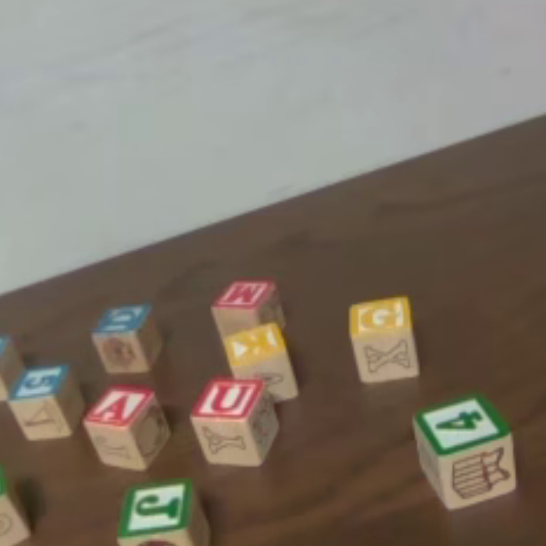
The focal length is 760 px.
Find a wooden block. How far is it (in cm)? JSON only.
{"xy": [127, 427], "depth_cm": 37.7}
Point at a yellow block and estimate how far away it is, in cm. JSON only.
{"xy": [251, 345], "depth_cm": 40.2}
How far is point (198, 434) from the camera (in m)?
0.401
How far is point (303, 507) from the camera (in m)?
0.337
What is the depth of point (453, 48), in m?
0.578
